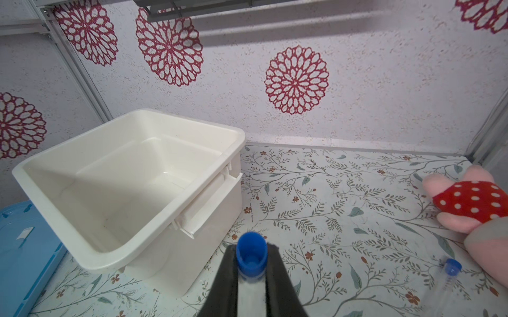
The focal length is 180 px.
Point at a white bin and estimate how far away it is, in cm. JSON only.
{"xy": [82, 153], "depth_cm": 34.9}
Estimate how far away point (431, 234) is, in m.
0.30
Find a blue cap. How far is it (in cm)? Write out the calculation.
Position in the image: (251, 257)
Edge pixels: (251, 232), (251, 281)
Span in the image = 281 − 232 = 49 px
True span ≈ 2.1 cm
Distance from the camera = focal length × true span / span in the image = 180 × 2.1 / 49 = 7.7 cm
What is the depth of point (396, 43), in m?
0.39
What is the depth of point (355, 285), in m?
0.26
